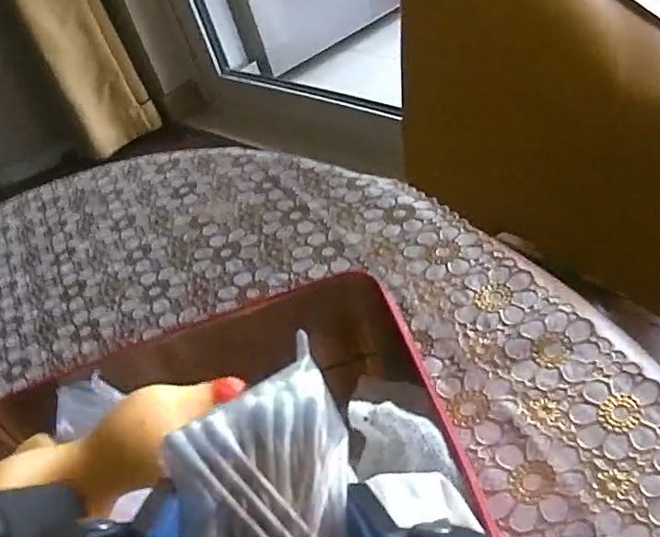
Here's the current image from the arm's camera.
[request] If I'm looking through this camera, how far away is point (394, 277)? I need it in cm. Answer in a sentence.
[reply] Point (394, 277) sits 33.2 cm from the camera.
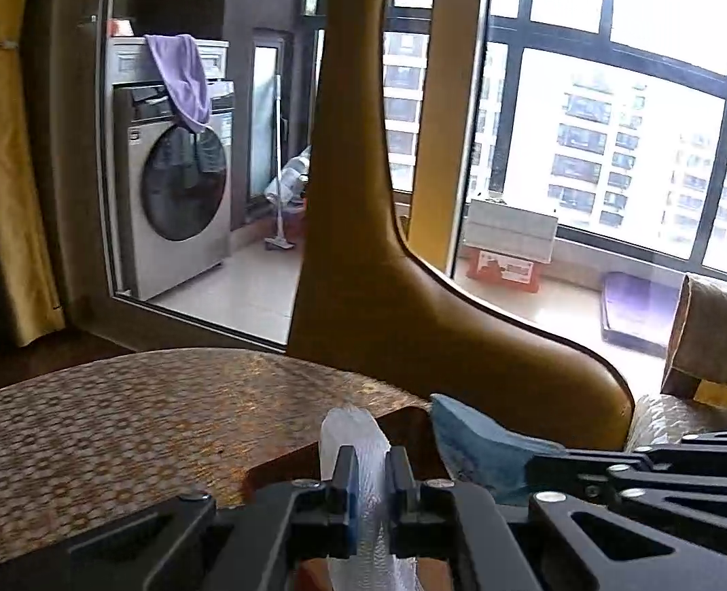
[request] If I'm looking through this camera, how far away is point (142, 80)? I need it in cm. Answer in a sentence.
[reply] Point (142, 80) sits 152.3 cm from the camera.
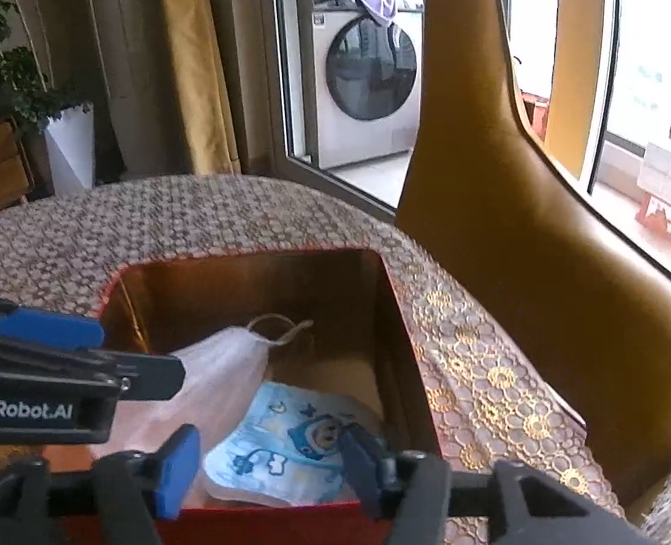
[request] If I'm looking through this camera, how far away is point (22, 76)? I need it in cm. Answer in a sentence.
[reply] Point (22, 76) sits 131.3 cm from the camera.
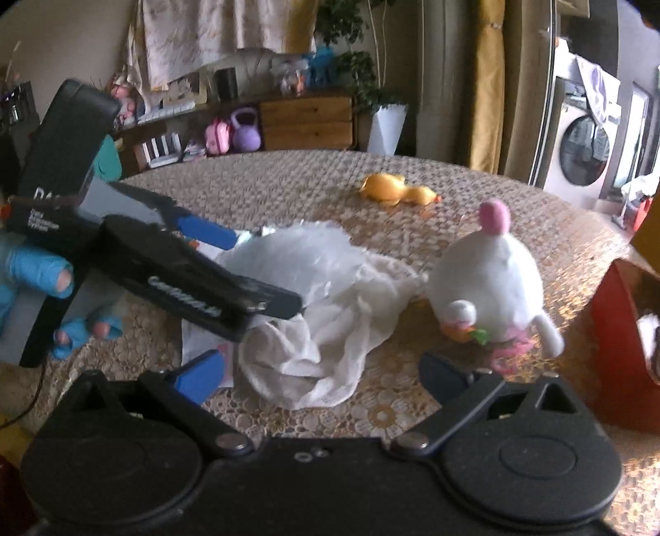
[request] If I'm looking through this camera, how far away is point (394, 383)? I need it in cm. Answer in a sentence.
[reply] Point (394, 383) sits 22.0 cm from the camera.
